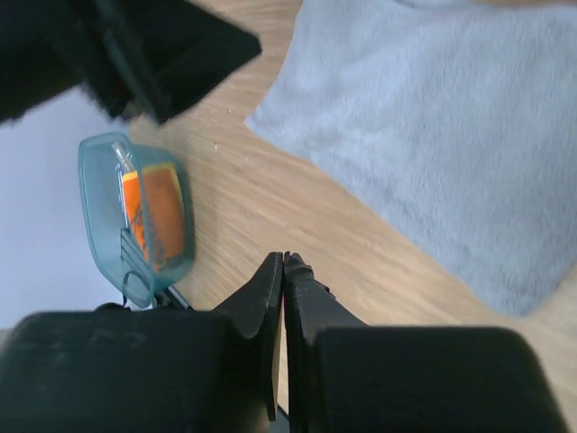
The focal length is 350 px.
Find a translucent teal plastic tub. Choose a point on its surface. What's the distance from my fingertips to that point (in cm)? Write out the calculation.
Where the fingertips would meet: at (283, 258), depth ≈ 14.9 cm
Translucent teal plastic tub: at (87, 176), depth ≈ 68.4 cm
Ahead = object depth - fingertip depth = 68.4 - 14.9 = 53.5 cm
Right of the fingertips ≈ -39.1 cm
Down from the fingertips ≈ -9.6 cm
Straight-line distance = √(ahead² + right² + down²) = √(53.5² + (-39.1)² + (-9.6)²) = 67.0 cm
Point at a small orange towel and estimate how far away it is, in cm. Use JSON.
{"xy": [152, 216], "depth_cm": 48.8}
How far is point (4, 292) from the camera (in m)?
0.690
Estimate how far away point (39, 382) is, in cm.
3.0
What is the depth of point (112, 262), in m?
0.721
